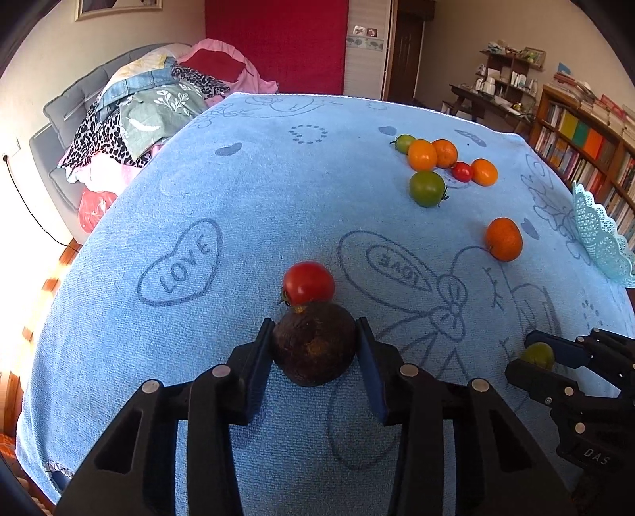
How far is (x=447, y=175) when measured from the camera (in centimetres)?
25.7

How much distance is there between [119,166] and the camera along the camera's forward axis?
66.7cm

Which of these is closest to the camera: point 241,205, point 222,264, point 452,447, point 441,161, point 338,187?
point 452,447

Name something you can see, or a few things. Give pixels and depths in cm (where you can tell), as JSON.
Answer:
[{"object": "dark brown fruit", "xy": [314, 349], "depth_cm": 9.8}, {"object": "red tomato", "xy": [308, 283], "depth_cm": 12.6}, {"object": "pale turquoise basket", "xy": [599, 234]}]

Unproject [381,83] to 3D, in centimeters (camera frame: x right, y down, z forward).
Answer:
(90.6, -242.9, 259.7)

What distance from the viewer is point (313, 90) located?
2.44 m

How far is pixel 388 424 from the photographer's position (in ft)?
0.21

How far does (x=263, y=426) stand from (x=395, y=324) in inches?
3.69

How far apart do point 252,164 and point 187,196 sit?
0.08 metres

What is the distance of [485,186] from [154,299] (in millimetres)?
368

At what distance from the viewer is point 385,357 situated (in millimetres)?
86

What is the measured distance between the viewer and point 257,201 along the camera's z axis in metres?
0.20

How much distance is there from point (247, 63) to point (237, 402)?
7.169 ft

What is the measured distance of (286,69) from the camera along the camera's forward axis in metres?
2.24

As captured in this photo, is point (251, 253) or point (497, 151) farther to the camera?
point (497, 151)

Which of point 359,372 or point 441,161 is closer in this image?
point 359,372

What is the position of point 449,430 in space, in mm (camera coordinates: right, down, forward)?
(74, 93, 95)

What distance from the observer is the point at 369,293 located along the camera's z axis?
0.491ft
